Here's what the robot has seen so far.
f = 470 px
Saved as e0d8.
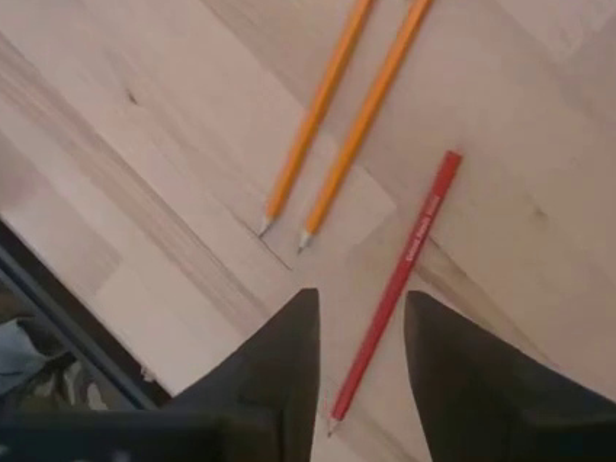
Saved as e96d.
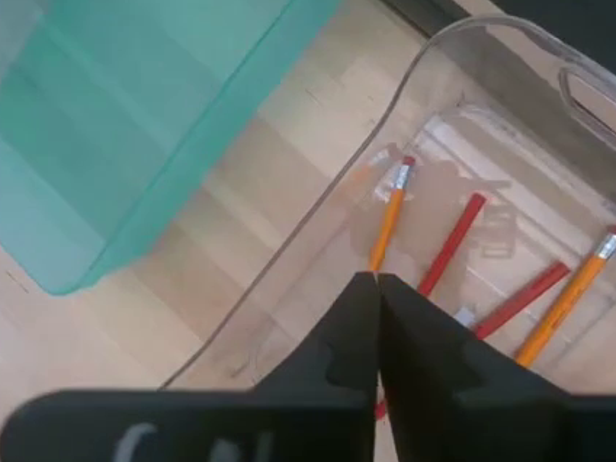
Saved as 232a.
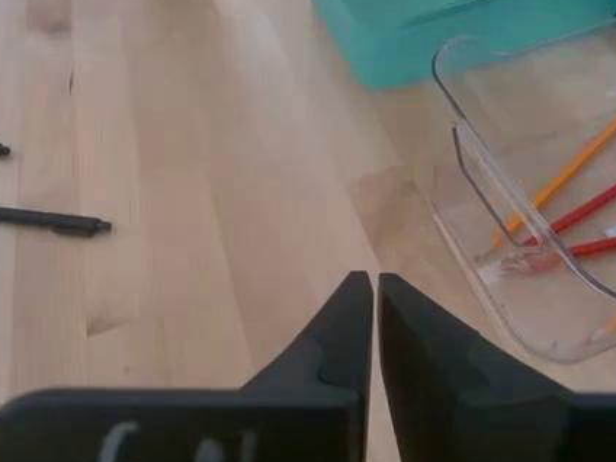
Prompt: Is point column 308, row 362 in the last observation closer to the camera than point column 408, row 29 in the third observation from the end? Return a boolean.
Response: true

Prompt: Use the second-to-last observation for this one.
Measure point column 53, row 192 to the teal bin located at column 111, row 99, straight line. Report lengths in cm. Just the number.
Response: 7.9

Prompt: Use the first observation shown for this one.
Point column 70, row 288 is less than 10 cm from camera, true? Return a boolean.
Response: false

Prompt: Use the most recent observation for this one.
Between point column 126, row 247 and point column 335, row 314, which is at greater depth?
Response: point column 126, row 247

